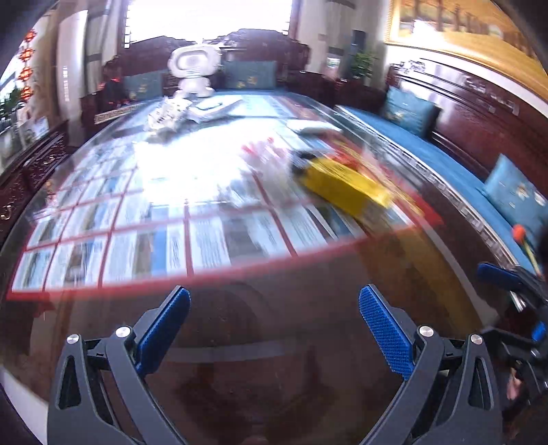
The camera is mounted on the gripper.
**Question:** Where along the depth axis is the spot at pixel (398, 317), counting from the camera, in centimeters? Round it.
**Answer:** 7

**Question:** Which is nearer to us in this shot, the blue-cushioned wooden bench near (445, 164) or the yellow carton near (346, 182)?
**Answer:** yellow carton

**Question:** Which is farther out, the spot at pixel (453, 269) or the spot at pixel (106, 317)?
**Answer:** spot at pixel (453, 269)

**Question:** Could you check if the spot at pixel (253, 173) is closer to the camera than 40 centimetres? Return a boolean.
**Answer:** True

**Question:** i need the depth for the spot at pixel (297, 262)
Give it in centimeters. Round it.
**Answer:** 20

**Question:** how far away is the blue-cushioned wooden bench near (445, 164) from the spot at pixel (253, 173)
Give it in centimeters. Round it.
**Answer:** 112

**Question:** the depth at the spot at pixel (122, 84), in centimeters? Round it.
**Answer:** 121

